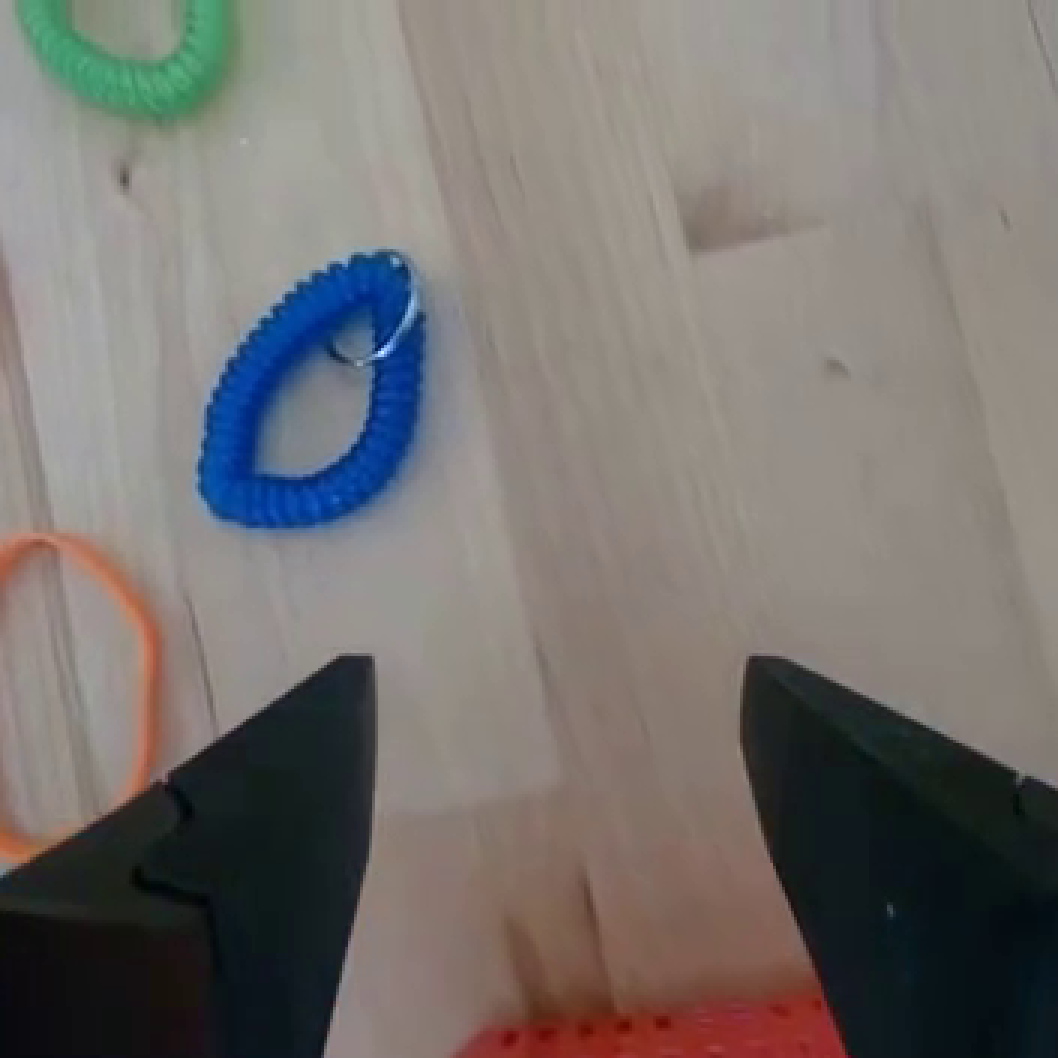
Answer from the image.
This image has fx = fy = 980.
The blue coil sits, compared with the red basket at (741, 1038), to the left in the photo.
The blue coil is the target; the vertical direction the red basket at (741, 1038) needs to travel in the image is up.
